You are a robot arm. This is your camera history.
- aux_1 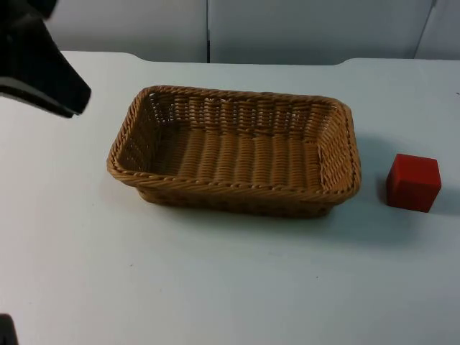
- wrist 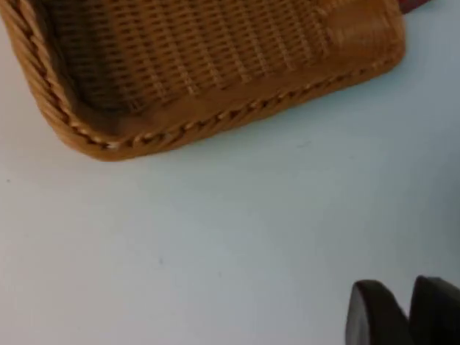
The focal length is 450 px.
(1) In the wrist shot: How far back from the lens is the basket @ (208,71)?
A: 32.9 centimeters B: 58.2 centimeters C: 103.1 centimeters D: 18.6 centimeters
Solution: A: 32.9 centimeters
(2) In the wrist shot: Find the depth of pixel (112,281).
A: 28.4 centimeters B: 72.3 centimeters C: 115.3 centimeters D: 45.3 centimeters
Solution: A: 28.4 centimeters
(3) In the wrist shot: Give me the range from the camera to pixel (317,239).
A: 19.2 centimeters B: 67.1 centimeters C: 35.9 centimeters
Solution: C: 35.9 centimeters
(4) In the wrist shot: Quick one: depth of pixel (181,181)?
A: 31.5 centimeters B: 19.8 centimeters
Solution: A: 31.5 centimeters
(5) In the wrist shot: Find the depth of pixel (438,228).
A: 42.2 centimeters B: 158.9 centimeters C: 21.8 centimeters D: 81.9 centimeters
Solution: A: 42.2 centimeters
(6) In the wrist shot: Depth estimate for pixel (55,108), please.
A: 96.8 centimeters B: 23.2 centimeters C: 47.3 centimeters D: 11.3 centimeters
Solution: B: 23.2 centimeters
